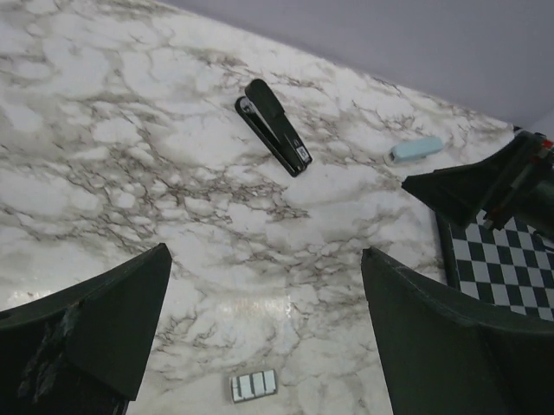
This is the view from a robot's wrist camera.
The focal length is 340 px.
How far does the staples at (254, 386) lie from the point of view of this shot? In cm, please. 39.7 centimetres
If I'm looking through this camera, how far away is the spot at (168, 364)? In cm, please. 37.8 centimetres
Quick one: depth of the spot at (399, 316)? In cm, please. 10.5 centimetres
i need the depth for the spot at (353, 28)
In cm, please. 59.5 centimetres
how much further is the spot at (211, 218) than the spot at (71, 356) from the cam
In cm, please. 37.5 centimetres
